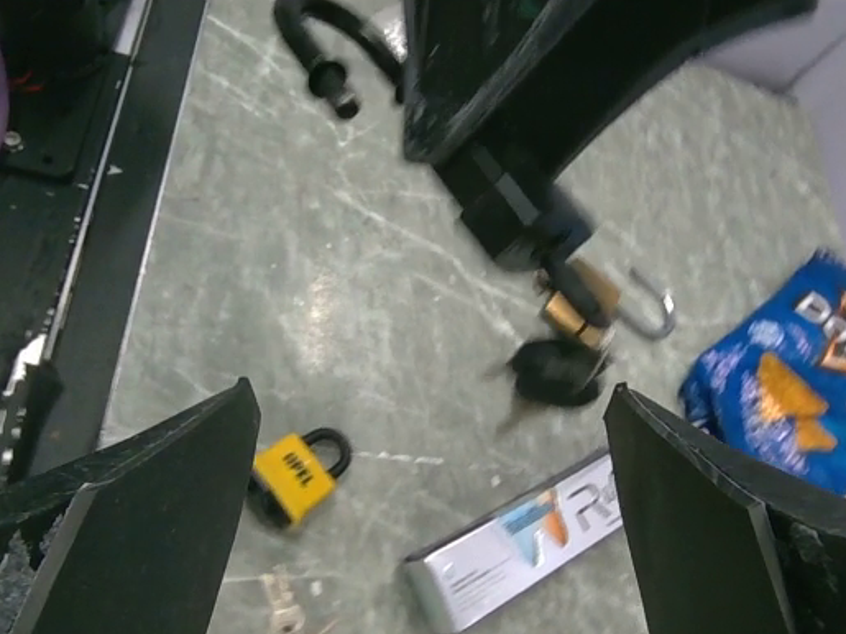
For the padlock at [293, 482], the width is 4.2 centimeters.
